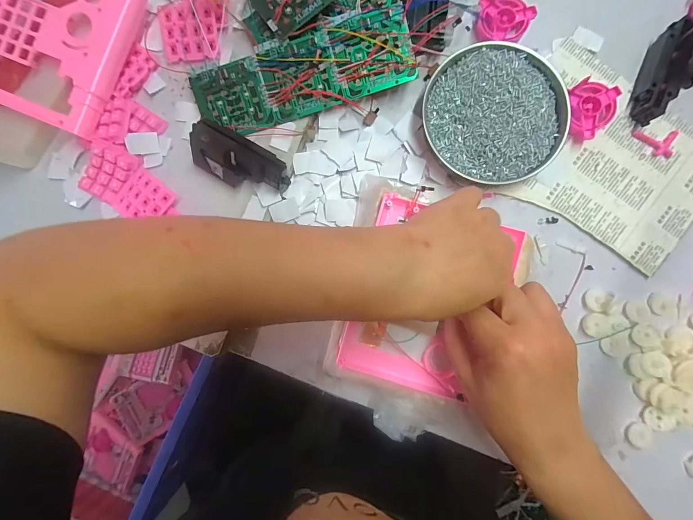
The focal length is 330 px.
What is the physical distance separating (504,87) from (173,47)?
33.6 cm

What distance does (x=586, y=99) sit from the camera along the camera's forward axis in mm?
323

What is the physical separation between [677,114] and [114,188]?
1.882 feet

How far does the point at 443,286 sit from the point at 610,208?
0.825 feet

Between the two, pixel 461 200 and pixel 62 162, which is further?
pixel 62 162

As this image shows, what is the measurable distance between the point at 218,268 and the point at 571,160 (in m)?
0.35

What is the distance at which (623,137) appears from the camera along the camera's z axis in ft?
1.10

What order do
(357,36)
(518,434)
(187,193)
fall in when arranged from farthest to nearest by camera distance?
(187,193), (357,36), (518,434)

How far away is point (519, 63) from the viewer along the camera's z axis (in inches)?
12.66

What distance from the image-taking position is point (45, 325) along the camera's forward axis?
0.529ft

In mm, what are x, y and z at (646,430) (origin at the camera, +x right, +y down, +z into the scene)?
(292, 166, 323)

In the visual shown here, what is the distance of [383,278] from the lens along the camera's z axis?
0.613 feet

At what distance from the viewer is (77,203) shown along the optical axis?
0.35 m

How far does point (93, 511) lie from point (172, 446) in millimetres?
346

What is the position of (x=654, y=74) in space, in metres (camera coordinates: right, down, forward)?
(0.289, -0.174, 0.311)

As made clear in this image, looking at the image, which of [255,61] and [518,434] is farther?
[255,61]

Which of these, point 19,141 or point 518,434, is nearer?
point 518,434

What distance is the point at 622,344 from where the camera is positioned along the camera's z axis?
0.33 metres

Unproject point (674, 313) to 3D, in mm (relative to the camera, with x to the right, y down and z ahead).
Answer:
(322, 52, 326)

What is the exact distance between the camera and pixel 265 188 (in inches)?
13.19

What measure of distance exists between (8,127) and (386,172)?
39.8 cm

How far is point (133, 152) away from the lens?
337mm

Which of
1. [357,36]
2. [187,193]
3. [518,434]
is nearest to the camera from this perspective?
[518,434]
